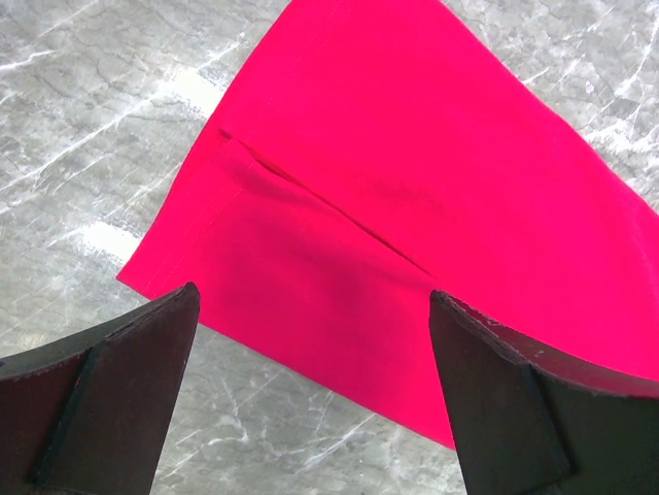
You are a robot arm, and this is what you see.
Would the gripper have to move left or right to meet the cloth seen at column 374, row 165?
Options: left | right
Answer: right
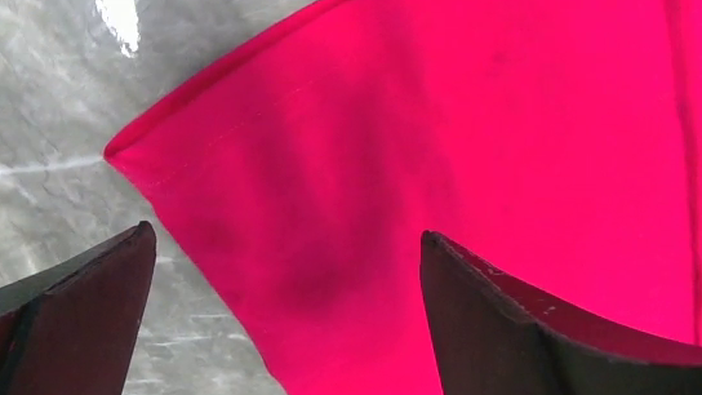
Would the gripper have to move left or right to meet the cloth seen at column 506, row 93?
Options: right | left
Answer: right
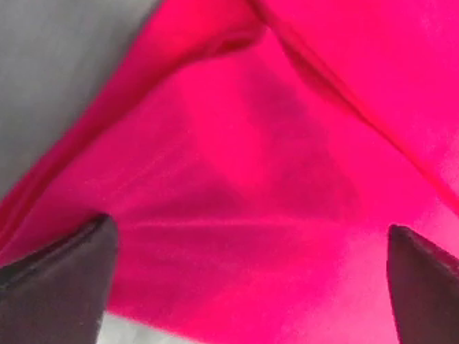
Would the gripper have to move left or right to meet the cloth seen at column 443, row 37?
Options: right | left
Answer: right
